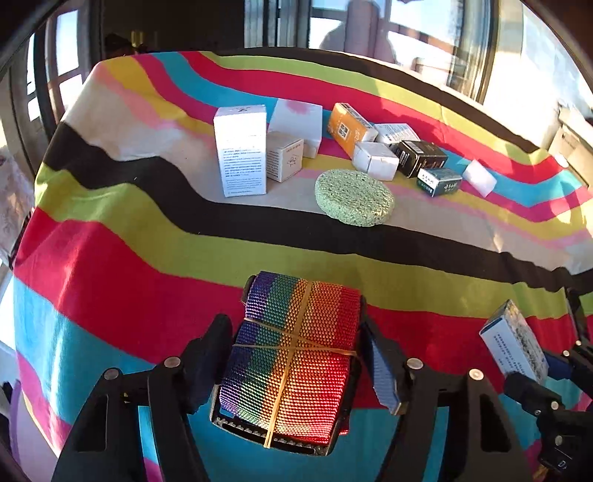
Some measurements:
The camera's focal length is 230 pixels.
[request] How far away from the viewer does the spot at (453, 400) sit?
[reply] Estimated at 5.7 centimetres.
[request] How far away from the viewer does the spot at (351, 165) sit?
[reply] Estimated at 26.7 centimetres.
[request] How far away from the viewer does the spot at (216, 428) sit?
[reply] Estimated at 9.0 centimetres.
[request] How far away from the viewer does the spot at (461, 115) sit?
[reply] Estimated at 30.3 centimetres.
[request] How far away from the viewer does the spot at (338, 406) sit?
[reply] Estimated at 7.6 centimetres.
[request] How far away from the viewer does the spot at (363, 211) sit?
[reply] Estimated at 18.1 centimetres.
